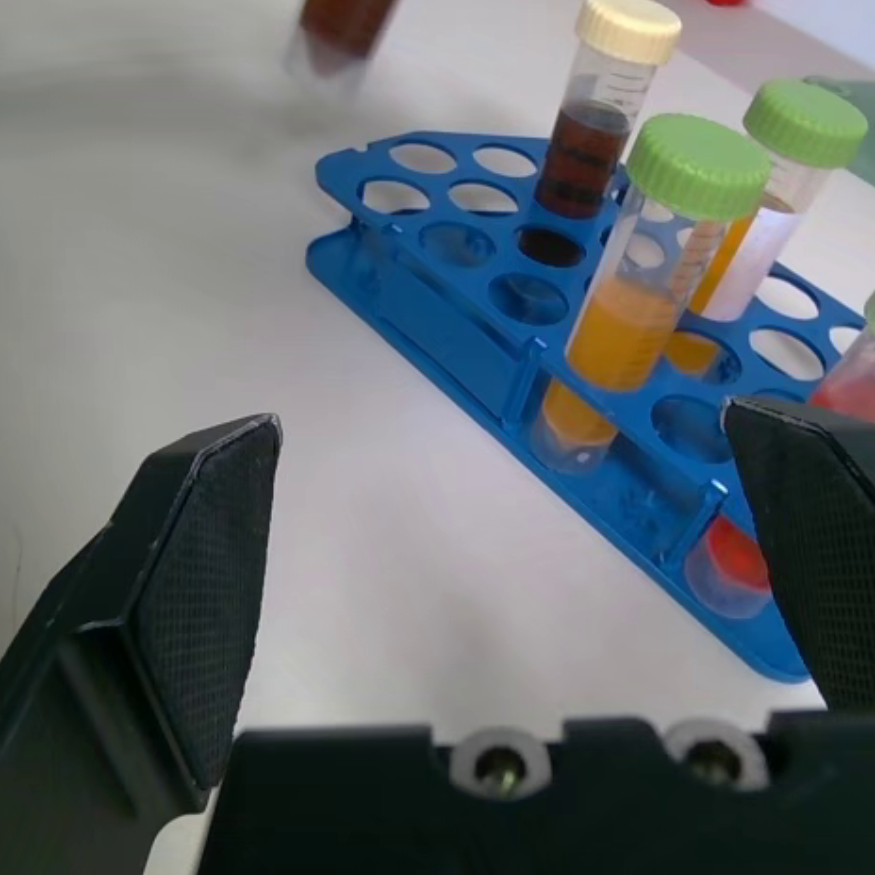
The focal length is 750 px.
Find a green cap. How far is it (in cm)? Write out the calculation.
Pixel: (696, 166)
Endpoints: (636, 143), (760, 194)
Size in the image = sqrt((760 - 636)^2 + (194 - 143)^2) = 134 px
Real size ≈ 3.3 cm
Distance from the camera = focal length * real size / size in the image = 750 * 3.3 / 134 = 18.5 cm
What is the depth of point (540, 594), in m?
0.22
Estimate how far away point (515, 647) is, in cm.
20.9
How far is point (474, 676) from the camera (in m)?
0.20
